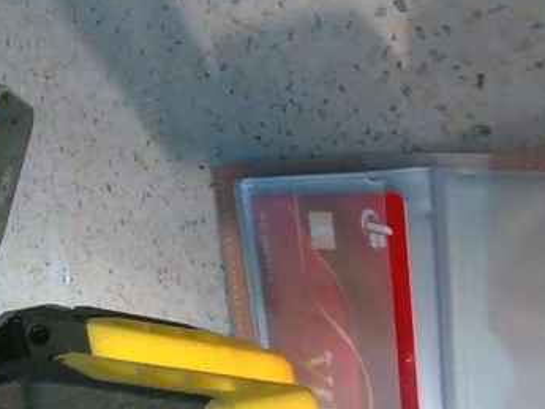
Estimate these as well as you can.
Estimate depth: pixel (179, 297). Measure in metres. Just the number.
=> 0.252
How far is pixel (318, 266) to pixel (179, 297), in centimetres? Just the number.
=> 9.2
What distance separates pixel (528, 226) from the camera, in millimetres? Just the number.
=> 137
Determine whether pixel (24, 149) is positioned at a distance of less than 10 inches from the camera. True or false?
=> true
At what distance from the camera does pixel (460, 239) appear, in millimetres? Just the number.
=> 150
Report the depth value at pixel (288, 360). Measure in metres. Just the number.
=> 0.185
